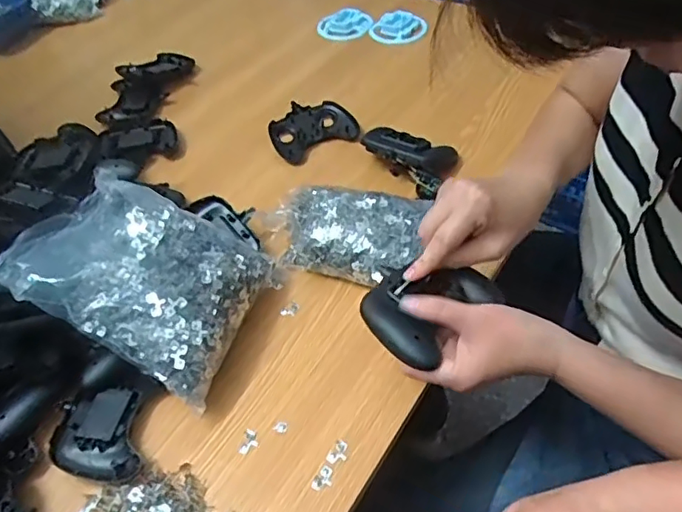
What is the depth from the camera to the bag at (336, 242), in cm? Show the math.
Opposite edges: (261, 217), (421, 246)
Real size across the view ≈ 18.1 cm
Size in the image = √((421 - 261)² + (246 - 217)²) = 163 px
Focal length ≈ 550 px
Distance = focal length × real size / size in the image = 550 × 18.1 / 163 = 61.1 cm
